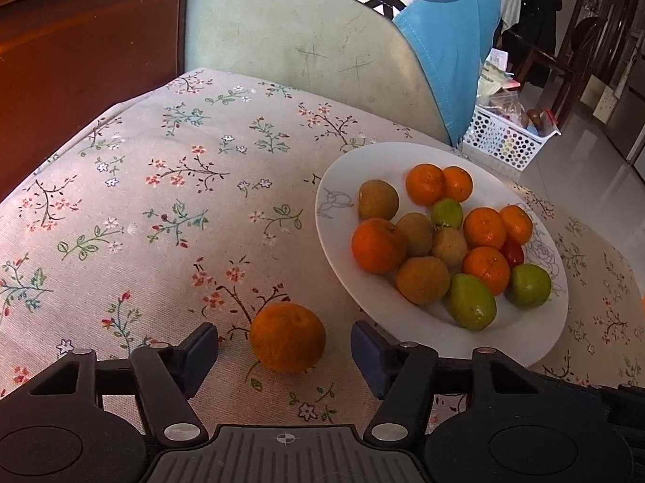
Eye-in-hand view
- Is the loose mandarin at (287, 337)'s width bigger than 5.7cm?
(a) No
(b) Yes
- (a)
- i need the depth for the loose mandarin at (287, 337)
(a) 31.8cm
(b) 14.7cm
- (b)
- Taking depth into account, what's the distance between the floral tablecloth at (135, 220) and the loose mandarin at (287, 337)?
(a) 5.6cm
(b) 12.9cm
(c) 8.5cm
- (b)
